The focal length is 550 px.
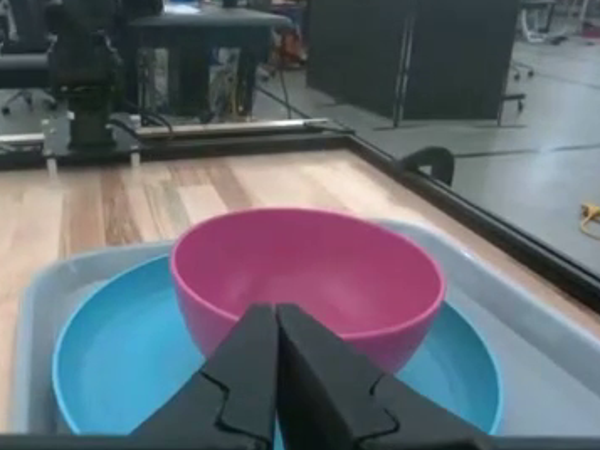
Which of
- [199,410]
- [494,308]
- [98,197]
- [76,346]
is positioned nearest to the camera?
[199,410]

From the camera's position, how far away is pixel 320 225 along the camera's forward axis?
1.227ft

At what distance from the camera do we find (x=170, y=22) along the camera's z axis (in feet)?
3.545

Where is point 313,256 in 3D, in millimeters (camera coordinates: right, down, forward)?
(8, 21, 374)

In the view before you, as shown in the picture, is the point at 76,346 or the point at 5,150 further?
the point at 5,150

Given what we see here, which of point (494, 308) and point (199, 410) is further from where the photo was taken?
point (494, 308)

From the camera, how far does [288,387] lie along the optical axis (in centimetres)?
8.8

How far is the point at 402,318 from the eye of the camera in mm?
323

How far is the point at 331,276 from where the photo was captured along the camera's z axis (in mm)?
368

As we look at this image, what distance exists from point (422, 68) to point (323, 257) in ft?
11.944

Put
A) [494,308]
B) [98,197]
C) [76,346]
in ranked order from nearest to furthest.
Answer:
[76,346] < [494,308] < [98,197]

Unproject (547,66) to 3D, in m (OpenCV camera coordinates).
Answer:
(2.015, -1.314, 4.857)

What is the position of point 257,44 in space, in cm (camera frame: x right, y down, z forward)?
(-9.5, -39.7, 120.3)

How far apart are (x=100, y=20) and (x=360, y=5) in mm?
3639

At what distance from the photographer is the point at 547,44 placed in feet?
17.197

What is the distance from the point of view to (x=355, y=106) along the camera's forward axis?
13.379 ft

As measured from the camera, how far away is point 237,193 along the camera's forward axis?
625 millimetres

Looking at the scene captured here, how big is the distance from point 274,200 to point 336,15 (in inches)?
145.53

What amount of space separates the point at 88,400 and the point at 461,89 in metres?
3.900

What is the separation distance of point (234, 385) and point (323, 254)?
1.001 ft

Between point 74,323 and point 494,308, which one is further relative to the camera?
point 494,308

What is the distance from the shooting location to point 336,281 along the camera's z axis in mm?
366

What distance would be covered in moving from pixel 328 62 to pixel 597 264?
2463 millimetres
